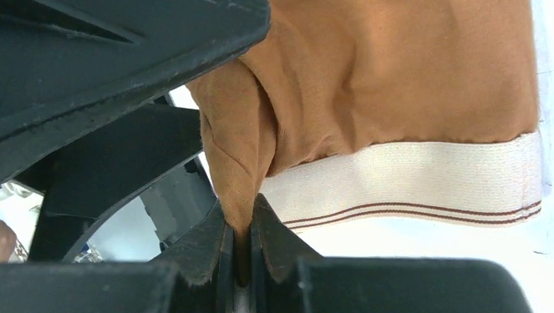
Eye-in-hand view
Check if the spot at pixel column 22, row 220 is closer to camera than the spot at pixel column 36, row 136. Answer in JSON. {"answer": false}
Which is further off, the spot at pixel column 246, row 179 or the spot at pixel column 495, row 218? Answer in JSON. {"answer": "spot at pixel column 495, row 218"}
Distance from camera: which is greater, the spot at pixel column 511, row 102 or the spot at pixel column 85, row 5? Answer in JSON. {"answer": "spot at pixel column 511, row 102"}
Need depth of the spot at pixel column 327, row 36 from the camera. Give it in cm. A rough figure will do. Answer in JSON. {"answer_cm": 15}
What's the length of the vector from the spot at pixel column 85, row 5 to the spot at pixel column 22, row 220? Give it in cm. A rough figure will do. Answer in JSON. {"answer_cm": 114}
